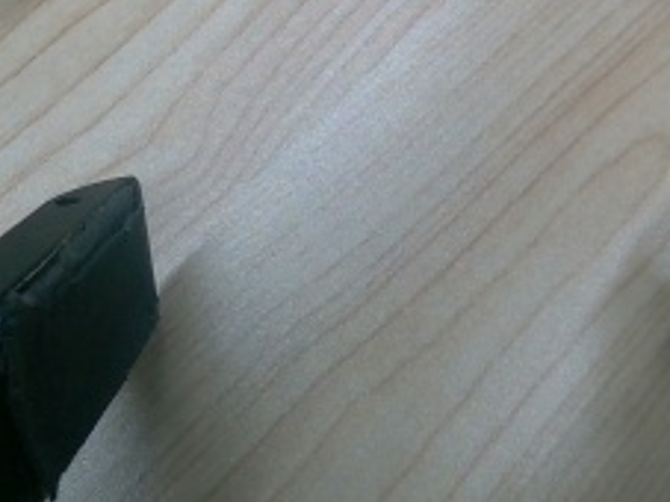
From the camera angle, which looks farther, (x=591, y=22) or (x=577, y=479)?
(x=591, y=22)

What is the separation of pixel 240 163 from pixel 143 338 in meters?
0.03

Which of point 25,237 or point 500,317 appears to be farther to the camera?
point 500,317

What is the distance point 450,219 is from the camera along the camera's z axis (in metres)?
0.10

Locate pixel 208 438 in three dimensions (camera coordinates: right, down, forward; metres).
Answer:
(-0.018, 0.027, 0.094)

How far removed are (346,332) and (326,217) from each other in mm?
20

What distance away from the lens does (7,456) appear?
0.208 ft

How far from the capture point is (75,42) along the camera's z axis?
0.12m

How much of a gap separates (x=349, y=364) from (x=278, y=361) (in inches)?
0.42

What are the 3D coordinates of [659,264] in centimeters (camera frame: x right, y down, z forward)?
(5.2, 0.2, 9.9)

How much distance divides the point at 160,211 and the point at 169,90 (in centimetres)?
2.4

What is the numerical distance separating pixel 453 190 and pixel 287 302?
0.108 ft

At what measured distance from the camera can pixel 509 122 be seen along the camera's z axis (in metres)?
0.11

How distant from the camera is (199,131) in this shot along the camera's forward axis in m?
0.11

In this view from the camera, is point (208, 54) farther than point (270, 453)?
Yes

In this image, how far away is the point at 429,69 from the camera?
115mm

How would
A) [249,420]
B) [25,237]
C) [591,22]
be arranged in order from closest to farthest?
[25,237] < [249,420] < [591,22]

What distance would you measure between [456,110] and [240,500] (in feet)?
0.23

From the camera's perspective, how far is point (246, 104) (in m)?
0.12

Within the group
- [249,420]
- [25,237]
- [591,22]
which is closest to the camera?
[25,237]

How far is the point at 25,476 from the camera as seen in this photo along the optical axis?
0.07 m

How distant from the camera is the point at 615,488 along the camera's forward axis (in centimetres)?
8.8

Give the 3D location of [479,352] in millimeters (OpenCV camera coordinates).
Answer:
(22, 15, 96)
